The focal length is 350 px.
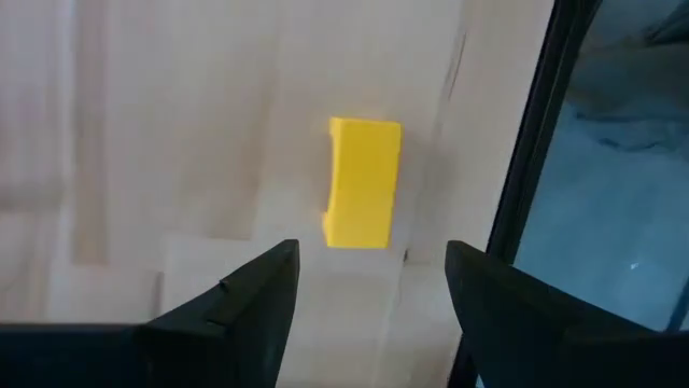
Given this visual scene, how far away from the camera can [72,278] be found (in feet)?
0.60

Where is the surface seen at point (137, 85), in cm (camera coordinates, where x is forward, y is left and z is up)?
(16.7, 10.1, 5.4)

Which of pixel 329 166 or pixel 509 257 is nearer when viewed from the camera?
pixel 329 166

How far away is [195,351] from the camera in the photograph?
1.86 inches

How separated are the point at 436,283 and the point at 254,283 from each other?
0.17 meters

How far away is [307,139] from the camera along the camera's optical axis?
18.7 centimetres

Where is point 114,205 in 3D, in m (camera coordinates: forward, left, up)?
(0.179, 0.120, -0.004)

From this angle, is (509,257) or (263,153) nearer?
(263,153)

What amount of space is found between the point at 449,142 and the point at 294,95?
0.09 meters

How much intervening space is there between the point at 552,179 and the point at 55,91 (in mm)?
275

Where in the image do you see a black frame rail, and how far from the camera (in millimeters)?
(538, 162), 213 millimeters

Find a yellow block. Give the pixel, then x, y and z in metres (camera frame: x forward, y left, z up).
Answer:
(363, 183), at (0.169, -0.008, 0.007)

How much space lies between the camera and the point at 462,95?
195 millimetres

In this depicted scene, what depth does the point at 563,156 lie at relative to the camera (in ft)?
0.71

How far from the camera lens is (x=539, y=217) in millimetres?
224

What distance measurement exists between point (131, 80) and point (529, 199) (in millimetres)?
231

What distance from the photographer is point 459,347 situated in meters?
0.24

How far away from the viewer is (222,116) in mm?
177

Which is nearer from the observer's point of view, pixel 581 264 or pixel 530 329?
pixel 530 329
